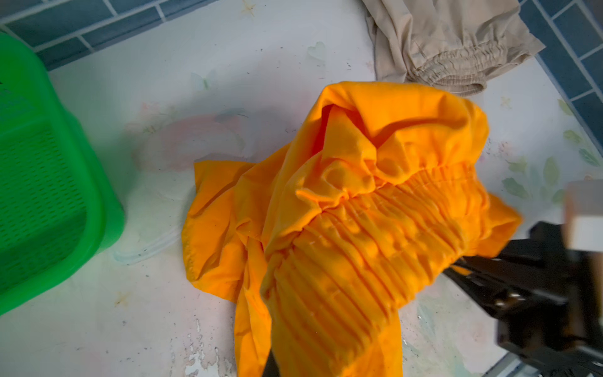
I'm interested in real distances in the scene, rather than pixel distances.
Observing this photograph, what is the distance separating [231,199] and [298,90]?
8.22 inches

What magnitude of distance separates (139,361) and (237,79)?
0.41 m

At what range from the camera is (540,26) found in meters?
0.43

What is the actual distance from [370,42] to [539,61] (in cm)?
36.5

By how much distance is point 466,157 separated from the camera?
0.11 m

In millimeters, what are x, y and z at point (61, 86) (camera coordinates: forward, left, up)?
(311, 342, 161)

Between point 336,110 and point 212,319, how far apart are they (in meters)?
0.30

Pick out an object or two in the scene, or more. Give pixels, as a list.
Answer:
- gathered waistband (375, 248)

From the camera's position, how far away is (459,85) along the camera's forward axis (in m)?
0.37

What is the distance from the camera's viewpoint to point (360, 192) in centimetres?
9.7

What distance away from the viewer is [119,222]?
0.28 m

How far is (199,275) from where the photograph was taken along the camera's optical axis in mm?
278

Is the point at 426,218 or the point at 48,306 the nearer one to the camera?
the point at 426,218

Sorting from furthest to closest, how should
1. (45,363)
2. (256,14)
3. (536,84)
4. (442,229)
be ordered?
(536,84) → (256,14) → (45,363) → (442,229)

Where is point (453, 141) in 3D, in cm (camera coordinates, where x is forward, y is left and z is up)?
(10.3, -7.8, 2.8)

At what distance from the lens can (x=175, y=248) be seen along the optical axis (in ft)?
0.99

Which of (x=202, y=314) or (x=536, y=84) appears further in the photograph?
(x=536, y=84)

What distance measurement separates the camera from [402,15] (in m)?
0.34
